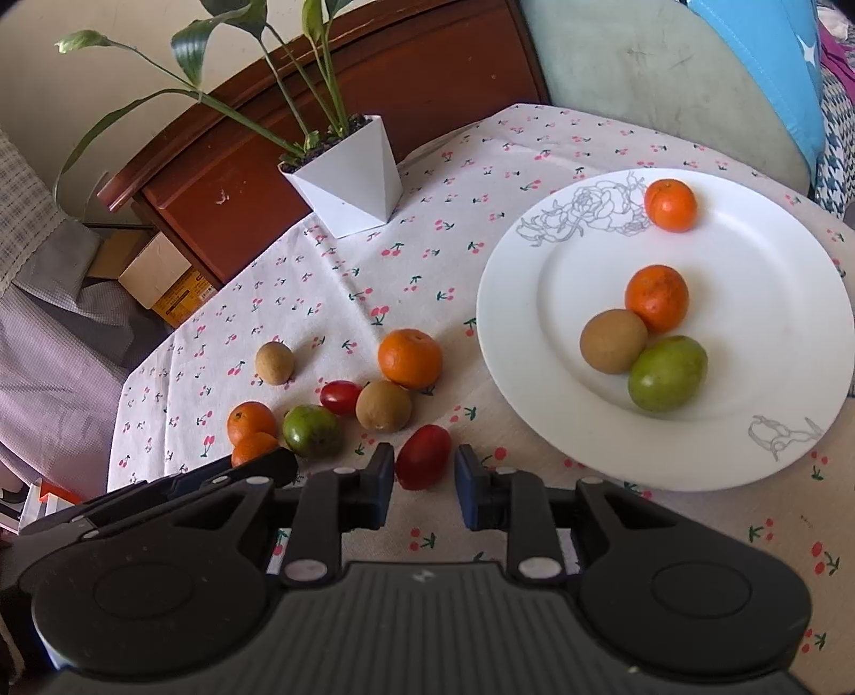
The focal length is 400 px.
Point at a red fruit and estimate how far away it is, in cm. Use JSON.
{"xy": [420, 466], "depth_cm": 14.4}
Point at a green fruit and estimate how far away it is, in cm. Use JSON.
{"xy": [669, 372], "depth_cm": 12.7}
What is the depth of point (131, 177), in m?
0.270
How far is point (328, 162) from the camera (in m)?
0.276
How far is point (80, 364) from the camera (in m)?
0.391
